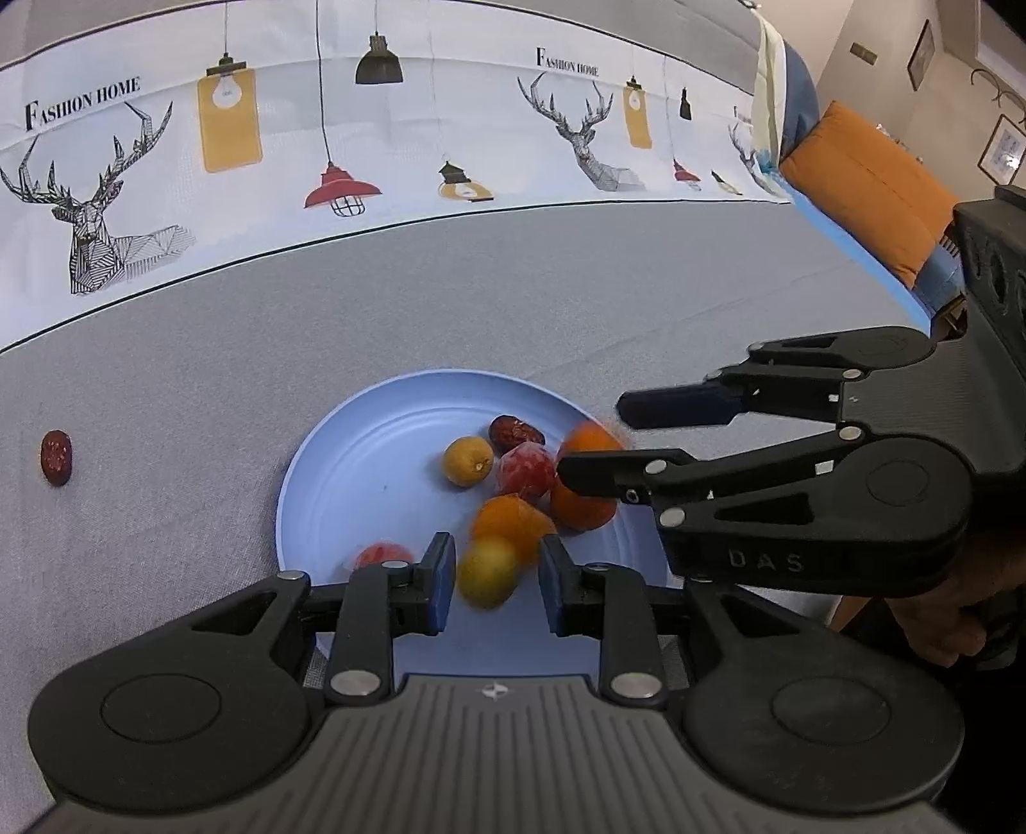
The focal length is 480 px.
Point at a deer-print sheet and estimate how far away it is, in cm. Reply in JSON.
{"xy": [176, 145], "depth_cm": 31.3}
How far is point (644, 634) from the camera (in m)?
0.075
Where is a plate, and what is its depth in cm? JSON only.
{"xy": [365, 479], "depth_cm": 24.5}
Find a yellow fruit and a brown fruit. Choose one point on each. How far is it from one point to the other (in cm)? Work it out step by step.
Yellow fruit: at (468, 459), depth ≈ 24.8 cm
Brown fruit: at (507, 432), depth ≈ 27.2 cm
Difference in the image plane ≈ 2.5 cm
Depth difference = 27.2 − 24.8 = 2.4 cm
Straight-line distance = √(difference in the image plane² + depth difference²) = √(2.5² + 2.4²) = 3.5 cm
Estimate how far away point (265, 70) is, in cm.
33.1
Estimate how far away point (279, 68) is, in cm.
33.9
